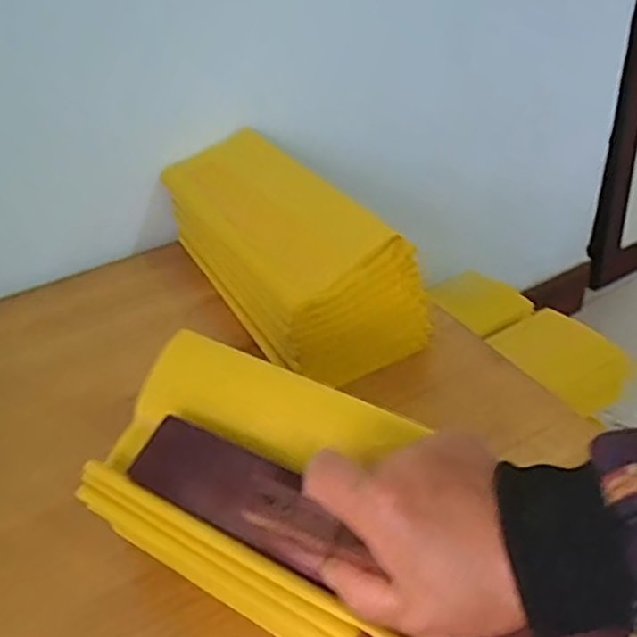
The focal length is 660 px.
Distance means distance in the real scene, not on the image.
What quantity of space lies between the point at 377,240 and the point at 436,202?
2.435 ft

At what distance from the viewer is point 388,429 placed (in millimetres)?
361

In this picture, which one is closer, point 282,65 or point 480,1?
point 480,1

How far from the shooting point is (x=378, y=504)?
0.906ft

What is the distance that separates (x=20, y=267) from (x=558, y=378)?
0.670m

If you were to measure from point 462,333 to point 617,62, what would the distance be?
2.291 ft

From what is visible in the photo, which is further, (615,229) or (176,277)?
(615,229)

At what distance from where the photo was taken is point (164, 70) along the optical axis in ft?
4.568

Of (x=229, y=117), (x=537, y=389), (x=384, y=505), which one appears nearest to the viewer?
(x=384, y=505)

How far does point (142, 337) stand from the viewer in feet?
2.014

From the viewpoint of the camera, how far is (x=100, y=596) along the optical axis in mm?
416

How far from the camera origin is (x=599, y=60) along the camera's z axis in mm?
1036

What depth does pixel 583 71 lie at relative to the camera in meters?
1.055

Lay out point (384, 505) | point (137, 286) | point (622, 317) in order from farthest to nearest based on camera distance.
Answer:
point (622, 317), point (137, 286), point (384, 505)

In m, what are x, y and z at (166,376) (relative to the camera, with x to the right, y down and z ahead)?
(-0.093, 0.036, 0.407)

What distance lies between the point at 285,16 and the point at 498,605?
1307 mm

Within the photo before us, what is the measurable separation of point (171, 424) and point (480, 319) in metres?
0.690

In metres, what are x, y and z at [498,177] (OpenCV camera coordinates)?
(0.322, -0.252, 1.188)

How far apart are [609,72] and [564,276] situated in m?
0.355

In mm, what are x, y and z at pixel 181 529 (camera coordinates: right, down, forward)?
(-74, 114, 357)

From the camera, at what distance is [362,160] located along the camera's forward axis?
1.276 meters

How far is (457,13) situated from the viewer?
1.191 m
